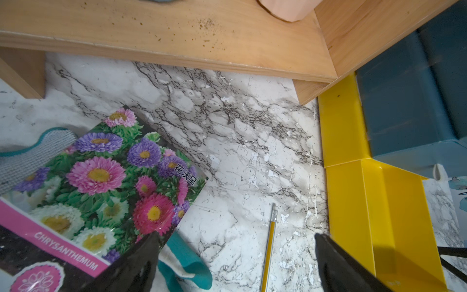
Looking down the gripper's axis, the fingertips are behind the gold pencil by 109mm.
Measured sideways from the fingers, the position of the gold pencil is 55mm right.
